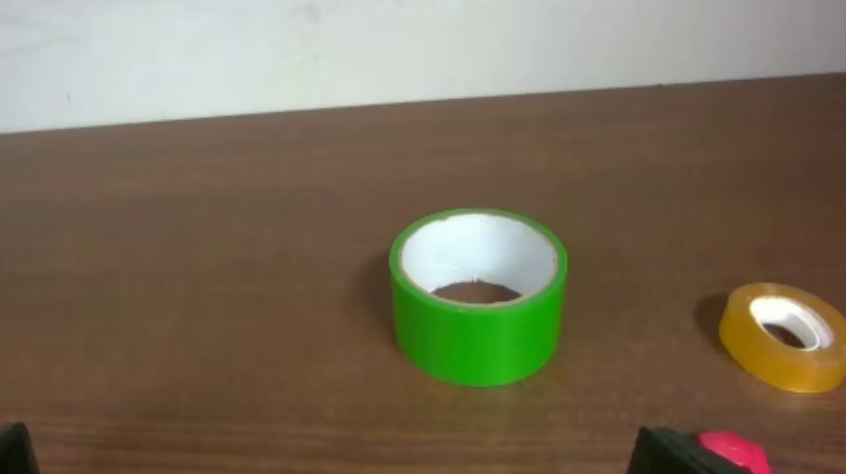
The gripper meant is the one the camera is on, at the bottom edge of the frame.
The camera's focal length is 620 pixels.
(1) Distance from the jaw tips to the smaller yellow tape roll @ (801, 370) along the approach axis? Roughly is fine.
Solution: 0.16 m
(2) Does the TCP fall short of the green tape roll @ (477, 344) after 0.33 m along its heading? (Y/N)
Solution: N
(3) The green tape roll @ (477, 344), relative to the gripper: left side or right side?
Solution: Right
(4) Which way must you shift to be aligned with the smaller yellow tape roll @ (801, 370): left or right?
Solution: Right
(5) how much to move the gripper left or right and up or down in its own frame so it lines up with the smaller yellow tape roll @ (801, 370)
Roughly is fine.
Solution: 0.21 m right; 0.10 m down
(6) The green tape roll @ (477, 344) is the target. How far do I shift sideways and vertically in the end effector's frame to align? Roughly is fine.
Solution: 0.07 m right; 0.10 m down
